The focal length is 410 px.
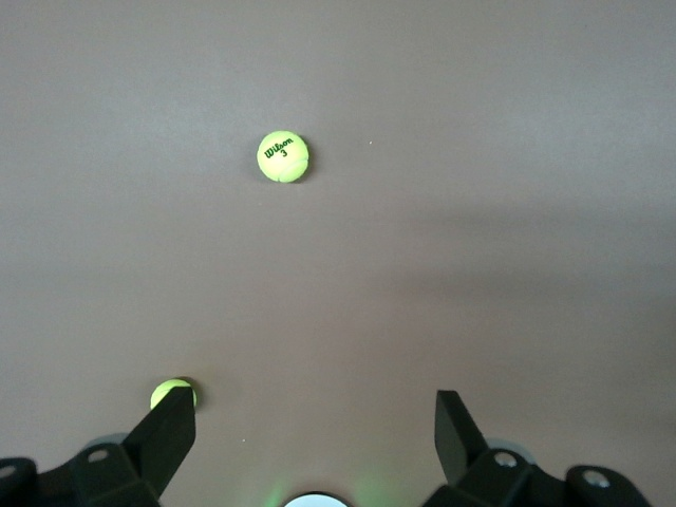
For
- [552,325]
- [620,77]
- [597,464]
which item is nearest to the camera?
[620,77]

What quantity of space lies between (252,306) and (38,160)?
38.6 centimetres

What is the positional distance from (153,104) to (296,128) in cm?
20.8

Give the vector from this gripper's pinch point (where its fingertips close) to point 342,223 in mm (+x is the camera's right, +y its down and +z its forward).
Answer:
(12, -114, 448)

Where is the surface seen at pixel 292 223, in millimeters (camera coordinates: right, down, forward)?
(-74, -52, 615)

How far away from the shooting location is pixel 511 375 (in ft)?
2.157

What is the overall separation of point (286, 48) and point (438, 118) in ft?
0.764

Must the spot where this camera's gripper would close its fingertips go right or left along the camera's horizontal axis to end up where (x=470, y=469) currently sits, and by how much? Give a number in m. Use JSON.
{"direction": "right", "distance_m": 0.044}

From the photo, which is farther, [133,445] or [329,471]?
[329,471]

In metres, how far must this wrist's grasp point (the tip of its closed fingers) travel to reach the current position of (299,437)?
0.586

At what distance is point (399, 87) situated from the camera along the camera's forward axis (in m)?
0.569

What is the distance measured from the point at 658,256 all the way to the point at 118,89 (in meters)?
0.832

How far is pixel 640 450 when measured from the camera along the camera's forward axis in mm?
680

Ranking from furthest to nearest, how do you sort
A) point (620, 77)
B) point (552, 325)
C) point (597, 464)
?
point (597, 464) > point (552, 325) > point (620, 77)

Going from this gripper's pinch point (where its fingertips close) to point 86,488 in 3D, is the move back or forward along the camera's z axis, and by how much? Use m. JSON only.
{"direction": "back", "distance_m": 0.072}

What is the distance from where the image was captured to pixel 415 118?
0.577 meters

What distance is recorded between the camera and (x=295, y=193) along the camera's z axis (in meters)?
0.605

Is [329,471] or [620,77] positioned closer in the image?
[620,77]

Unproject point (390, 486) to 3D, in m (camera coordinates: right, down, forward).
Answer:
(0.085, 0.399, 0.710)

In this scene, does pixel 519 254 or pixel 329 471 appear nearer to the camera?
pixel 519 254

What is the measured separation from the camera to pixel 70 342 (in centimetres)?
66.8

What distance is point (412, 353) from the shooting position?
0.654 metres

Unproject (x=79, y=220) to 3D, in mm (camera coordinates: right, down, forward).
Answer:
(-402, -58, 623)

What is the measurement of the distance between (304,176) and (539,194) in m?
0.344

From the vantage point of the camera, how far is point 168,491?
73.0 centimetres

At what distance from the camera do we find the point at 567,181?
0.591 meters

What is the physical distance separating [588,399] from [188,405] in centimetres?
71.2
